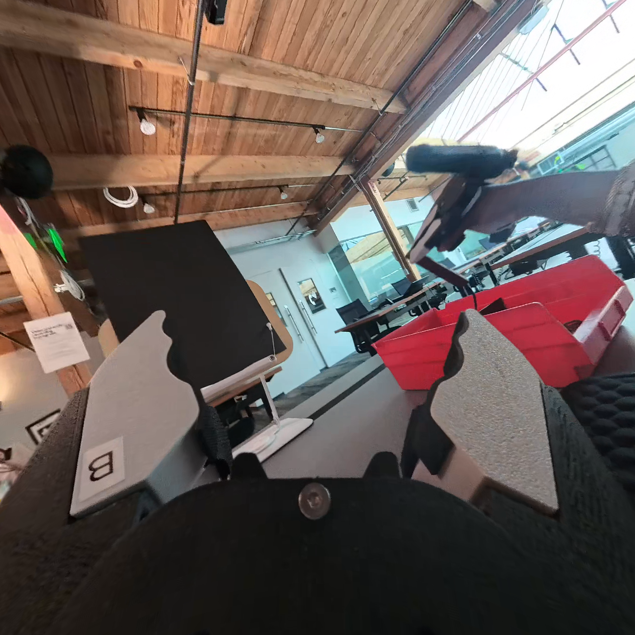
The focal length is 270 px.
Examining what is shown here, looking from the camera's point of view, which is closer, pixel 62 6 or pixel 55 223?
pixel 62 6

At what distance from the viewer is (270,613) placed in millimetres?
38

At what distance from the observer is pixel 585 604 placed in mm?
41

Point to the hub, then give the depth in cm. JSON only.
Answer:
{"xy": [446, 273], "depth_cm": 45.5}

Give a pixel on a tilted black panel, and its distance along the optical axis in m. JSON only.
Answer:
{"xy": [178, 292], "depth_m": 0.593}

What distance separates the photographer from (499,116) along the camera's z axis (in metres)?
4.545

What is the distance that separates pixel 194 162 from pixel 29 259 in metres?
1.968

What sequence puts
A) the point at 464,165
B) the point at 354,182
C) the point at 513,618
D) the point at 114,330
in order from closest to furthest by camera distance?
1. the point at 513,618
2. the point at 464,165
3. the point at 114,330
4. the point at 354,182

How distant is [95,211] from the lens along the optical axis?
3.391m

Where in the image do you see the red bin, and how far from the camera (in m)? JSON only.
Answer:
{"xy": [536, 337], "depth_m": 0.287}

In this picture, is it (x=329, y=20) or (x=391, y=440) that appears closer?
(x=391, y=440)

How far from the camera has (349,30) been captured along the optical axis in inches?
107.01

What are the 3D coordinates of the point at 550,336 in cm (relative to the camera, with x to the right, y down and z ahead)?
(24.2, 2.0, 27.6)

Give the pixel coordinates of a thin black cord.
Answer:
(475, 300)

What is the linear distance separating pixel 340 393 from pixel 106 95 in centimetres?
322.6

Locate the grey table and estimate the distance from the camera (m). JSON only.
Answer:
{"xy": [343, 429], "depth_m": 0.452}

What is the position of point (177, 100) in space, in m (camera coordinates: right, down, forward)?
(-1.359, -2.109, 2.584)

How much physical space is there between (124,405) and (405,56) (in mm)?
4783

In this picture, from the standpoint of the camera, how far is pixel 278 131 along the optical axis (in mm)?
3576

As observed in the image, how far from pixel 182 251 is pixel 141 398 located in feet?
2.202

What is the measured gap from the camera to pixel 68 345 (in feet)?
7.092

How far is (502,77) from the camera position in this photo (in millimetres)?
3993
